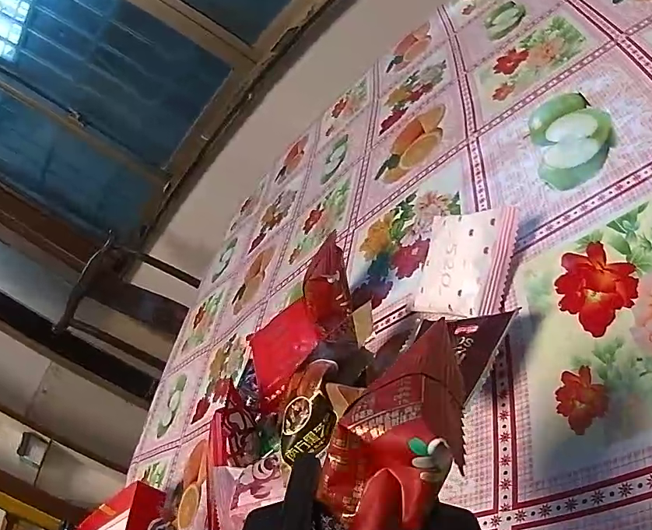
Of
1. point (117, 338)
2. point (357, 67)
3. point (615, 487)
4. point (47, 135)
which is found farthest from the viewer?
point (47, 135)

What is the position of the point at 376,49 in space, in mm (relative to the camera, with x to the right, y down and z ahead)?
(133, -621, 1265)

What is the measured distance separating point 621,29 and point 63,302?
7.228ft

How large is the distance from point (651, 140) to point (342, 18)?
1227 mm

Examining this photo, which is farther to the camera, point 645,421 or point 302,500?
point 645,421

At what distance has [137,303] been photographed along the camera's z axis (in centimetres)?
160.7

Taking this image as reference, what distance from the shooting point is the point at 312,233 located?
1.565ft

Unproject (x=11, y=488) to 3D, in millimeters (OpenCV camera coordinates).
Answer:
(-1448, 926, 1636)

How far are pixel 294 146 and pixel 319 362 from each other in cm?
59.8

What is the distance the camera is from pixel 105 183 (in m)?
1.990

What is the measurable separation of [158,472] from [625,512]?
0.481 m

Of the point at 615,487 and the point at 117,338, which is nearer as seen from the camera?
the point at 615,487

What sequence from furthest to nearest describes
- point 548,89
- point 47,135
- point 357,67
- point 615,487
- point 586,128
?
point 47,135
point 357,67
point 548,89
point 586,128
point 615,487

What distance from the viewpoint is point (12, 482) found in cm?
165.4

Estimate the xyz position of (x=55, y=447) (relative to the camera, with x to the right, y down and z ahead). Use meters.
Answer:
(-1.315, 0.814, 1.902)

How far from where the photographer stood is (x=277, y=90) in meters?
1.421

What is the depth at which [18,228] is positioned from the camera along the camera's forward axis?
6.559 ft

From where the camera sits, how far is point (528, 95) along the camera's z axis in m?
0.291

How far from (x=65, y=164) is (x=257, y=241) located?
178.2cm

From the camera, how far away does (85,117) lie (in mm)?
1745

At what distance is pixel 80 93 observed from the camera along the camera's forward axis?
5.647 feet

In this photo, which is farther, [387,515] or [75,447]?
[75,447]

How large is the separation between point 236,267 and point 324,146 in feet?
0.663
